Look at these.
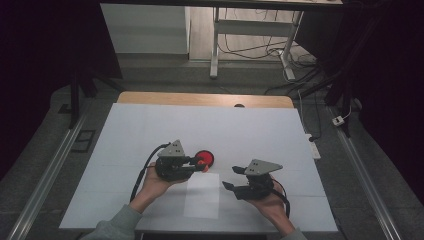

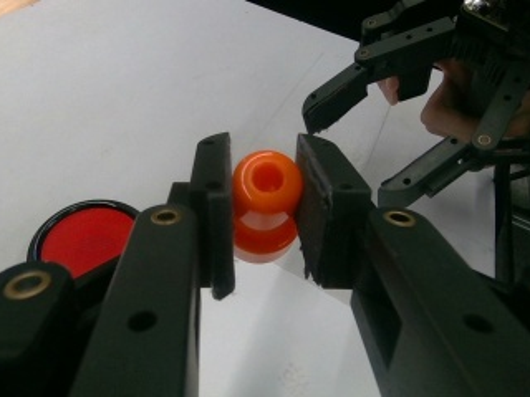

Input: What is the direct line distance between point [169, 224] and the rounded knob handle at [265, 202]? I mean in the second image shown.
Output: About 1.4 inches
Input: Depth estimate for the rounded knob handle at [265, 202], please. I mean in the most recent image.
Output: About 4.1 inches
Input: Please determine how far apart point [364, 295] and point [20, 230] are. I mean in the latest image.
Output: About 8.2 inches
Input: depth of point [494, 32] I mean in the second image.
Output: About 7.0 inches
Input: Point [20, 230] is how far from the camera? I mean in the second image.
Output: About 8.1 inches
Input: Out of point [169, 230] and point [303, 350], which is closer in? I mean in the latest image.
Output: Point [169, 230]
